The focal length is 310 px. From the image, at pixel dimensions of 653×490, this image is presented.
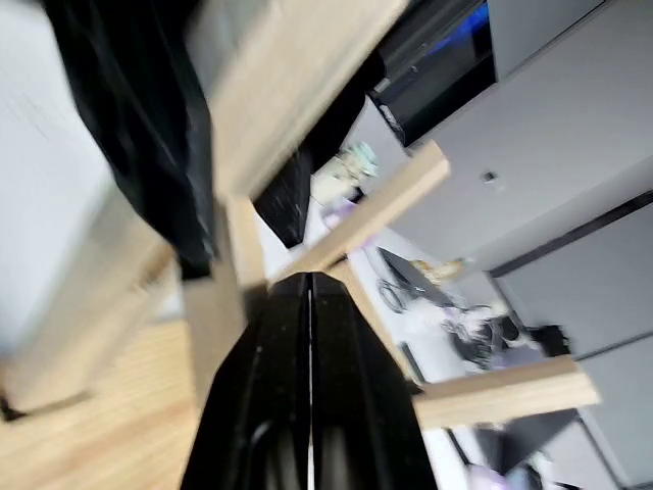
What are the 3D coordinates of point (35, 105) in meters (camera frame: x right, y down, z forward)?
(-0.239, -0.134, 0.258)

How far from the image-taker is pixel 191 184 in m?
0.07

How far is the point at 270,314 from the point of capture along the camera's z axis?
75 mm

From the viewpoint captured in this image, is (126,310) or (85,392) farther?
(85,392)

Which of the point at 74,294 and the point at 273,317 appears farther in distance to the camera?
the point at 74,294

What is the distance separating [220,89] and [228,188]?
29 millimetres

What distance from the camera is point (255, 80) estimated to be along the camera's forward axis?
2.89 inches

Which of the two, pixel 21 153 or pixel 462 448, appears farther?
pixel 462 448

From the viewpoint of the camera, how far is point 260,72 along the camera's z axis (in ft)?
0.24

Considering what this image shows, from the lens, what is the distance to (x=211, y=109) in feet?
0.24

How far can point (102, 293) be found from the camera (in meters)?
0.11

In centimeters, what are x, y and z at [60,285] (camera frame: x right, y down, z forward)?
(-9.9, 0.8, 11.9)

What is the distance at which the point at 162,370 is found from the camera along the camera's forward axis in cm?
20.5

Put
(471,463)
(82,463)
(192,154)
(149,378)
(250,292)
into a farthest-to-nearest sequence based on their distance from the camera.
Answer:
(471,463), (149,378), (82,463), (250,292), (192,154)

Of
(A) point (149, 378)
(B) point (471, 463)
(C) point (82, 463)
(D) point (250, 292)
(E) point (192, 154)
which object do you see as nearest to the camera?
(E) point (192, 154)

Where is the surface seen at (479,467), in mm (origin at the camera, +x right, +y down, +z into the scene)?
(306, 385, 587)

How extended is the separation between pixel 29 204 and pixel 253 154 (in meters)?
0.22

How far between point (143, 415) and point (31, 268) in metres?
0.12

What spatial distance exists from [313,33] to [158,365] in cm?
20.8

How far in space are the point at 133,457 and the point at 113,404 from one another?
0.03 meters

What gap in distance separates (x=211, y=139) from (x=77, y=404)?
16.6 cm

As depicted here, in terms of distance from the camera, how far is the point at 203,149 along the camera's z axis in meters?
0.07

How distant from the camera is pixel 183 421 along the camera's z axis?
0.20 meters
